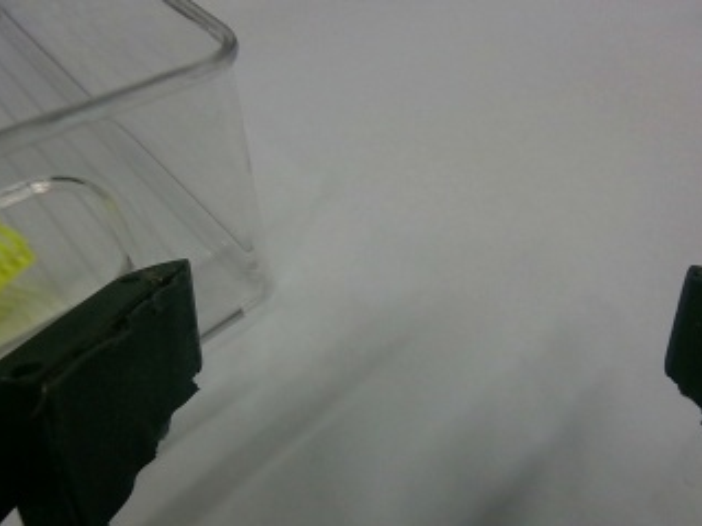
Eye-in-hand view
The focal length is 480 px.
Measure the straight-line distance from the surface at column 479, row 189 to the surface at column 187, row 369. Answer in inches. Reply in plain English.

distance from the surface at column 479, row 189 to the surface at column 187, row 369 is roughly 5.3 inches

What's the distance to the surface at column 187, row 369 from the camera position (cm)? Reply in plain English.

From the viewpoint of this photo, the surface at column 187, row 369 is 8.4 centimeters away.

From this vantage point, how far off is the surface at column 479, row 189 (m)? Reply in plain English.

Looking through the camera, the surface at column 479, row 189 is about 0.184 meters away.

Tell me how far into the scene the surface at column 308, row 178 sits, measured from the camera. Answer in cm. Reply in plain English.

The surface at column 308, row 178 is at a depth of 18.5 centimeters.

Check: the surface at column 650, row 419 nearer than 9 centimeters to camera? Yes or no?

No.

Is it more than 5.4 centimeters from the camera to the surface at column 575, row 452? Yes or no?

Yes.

